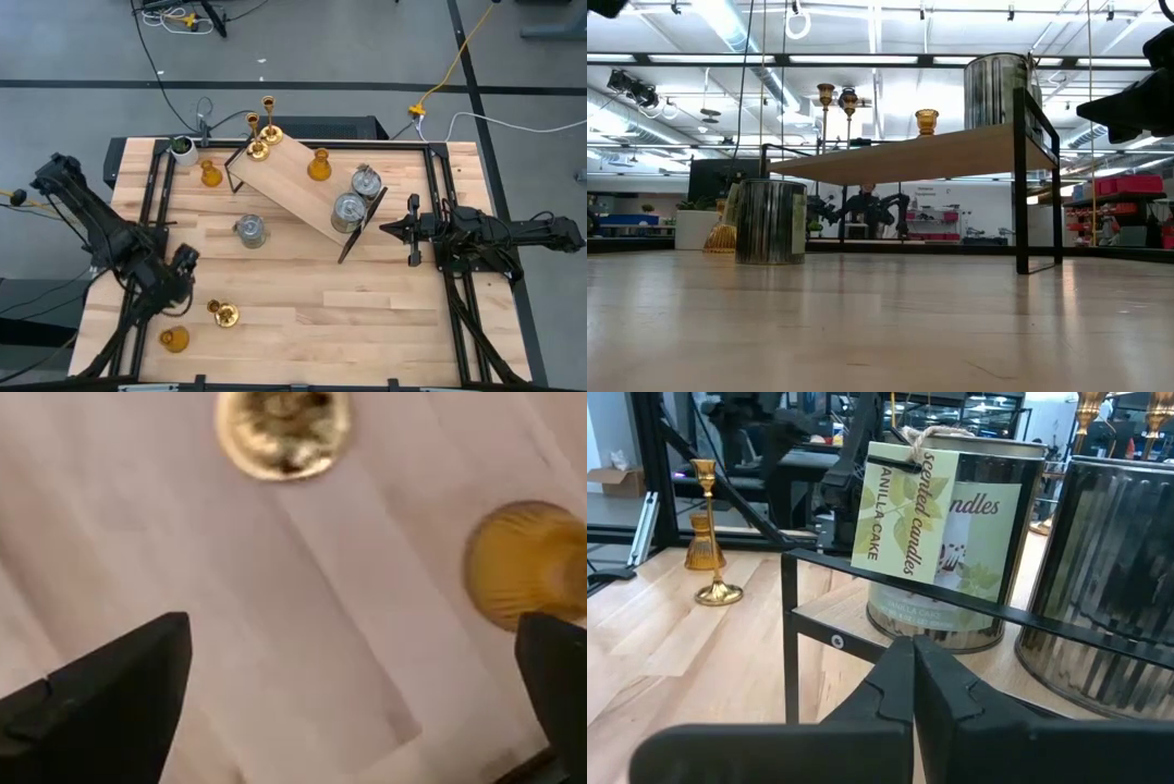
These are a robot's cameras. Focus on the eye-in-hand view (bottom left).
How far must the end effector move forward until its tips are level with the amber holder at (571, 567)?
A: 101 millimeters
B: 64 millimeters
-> A: 101 millimeters
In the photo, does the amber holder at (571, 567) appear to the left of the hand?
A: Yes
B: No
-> B: No
